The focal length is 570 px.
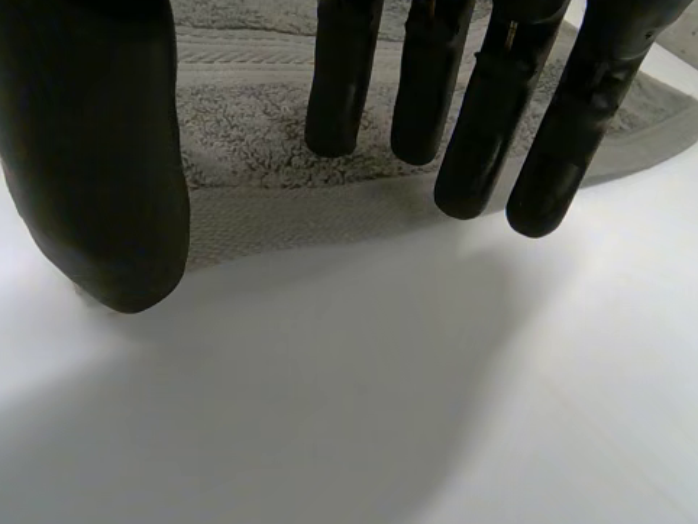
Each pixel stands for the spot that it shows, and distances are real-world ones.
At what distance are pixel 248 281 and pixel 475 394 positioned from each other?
0.061 metres

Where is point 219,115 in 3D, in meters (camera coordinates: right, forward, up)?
(-0.039, 0.170, 0.044)

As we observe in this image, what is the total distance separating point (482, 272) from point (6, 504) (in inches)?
5.01

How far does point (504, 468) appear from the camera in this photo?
12.8 cm

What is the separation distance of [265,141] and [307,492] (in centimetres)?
10.2

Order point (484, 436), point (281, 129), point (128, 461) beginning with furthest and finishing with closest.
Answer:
point (281, 129), point (484, 436), point (128, 461)

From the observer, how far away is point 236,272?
0.436 ft

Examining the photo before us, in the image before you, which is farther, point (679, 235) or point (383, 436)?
point (679, 235)

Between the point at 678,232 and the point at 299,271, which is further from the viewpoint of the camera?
the point at 678,232

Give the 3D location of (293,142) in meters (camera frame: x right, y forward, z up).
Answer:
(-0.017, 0.174, 0.036)

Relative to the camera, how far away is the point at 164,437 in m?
0.106

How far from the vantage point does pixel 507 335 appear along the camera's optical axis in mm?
156

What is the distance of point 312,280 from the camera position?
0.141 m

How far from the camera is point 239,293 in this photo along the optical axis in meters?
0.130

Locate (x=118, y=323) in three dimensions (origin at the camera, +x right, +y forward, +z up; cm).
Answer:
(-4.7, 11.6, -1.3)

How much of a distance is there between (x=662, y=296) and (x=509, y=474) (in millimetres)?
108

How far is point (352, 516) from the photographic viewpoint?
0.359 ft

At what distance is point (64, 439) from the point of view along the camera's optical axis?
10.0 cm

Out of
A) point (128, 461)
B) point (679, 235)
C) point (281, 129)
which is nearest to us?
point (128, 461)

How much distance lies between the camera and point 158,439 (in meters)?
0.106

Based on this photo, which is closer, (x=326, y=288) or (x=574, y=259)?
(x=326, y=288)

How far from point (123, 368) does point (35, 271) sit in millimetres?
29

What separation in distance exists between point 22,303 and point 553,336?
0.134 m
